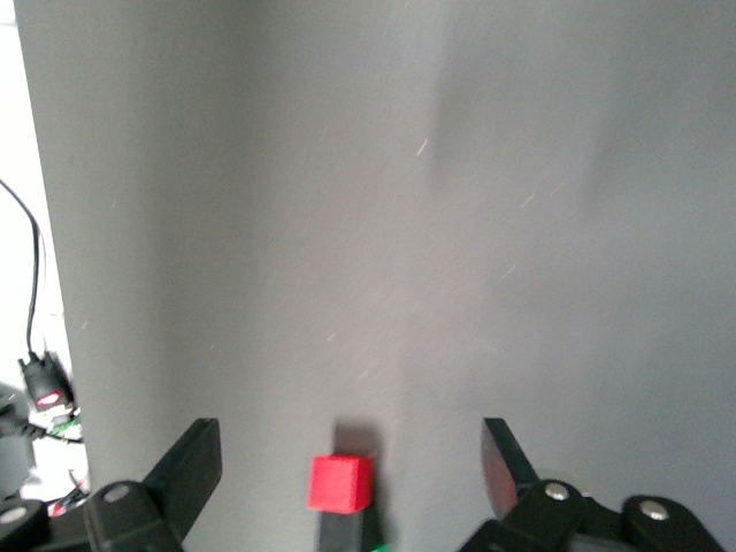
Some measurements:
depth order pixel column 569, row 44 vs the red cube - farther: the red cube
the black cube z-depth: 33.5 centimeters
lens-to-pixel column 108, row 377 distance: 40.8 centimeters
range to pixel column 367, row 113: 27.7 centimeters
